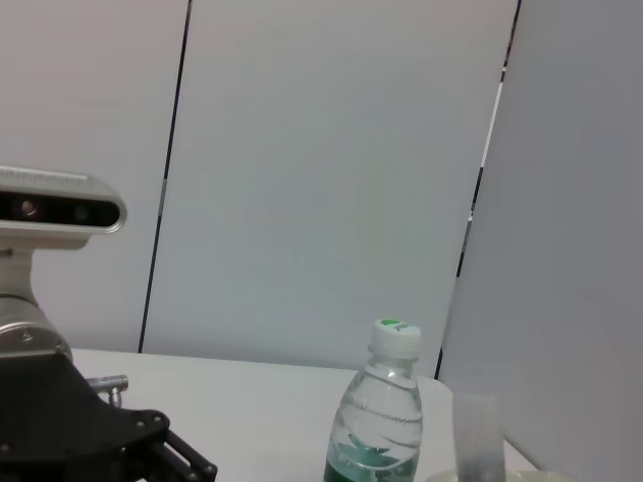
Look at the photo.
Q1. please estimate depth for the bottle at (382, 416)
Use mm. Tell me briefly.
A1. It's about 392 millimeters away.

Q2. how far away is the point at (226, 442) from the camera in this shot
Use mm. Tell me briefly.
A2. It's roughly 580 millimeters from the lens.

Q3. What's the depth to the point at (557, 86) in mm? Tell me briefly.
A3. The camera is 703 millimeters from the point at (557, 86).

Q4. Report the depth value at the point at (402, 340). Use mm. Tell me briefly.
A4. 389 millimeters or so.

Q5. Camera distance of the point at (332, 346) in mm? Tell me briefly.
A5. I'd say 842 millimeters.

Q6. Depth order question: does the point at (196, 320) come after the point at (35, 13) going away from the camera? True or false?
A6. true

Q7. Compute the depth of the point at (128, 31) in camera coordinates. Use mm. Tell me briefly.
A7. About 718 millimeters from the camera.

